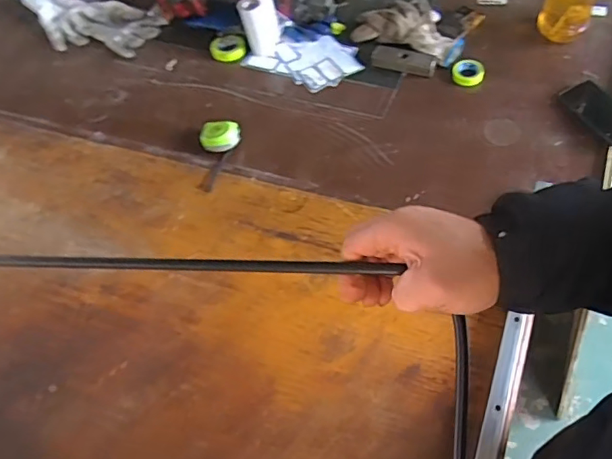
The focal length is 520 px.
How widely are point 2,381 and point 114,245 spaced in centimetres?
24.3

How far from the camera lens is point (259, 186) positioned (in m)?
0.922

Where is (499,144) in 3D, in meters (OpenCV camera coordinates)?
(0.344, -0.152, 0.884)

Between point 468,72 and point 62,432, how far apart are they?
882 millimetres

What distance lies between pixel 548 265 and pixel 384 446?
0.398 m

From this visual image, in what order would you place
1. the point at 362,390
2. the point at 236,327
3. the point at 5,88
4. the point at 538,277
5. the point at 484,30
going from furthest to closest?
the point at 5,88
the point at 484,30
the point at 236,327
the point at 362,390
the point at 538,277

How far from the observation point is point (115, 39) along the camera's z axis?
1.219m

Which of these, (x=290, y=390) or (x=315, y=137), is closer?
(x=290, y=390)

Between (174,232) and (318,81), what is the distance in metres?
0.408

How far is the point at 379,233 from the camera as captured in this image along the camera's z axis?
1.252 feet

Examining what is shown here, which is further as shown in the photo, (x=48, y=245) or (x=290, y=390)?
(x=48, y=245)

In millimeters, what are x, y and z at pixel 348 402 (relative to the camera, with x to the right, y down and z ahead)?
(58, 232, 683)

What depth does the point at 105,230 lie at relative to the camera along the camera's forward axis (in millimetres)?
936

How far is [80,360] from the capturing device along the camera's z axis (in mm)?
799

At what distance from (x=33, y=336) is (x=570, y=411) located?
122.8 cm

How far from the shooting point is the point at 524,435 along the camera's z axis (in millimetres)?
1279

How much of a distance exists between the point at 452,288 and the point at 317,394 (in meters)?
0.404

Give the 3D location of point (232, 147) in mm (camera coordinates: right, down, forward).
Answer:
(-123, -143, 980)

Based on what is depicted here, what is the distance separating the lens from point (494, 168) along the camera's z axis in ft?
2.802

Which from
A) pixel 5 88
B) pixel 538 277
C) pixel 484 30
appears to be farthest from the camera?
pixel 5 88

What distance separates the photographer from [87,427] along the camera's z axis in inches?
29.29

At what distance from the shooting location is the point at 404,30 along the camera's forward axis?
104.0 cm

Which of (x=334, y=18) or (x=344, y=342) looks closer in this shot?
(x=344, y=342)
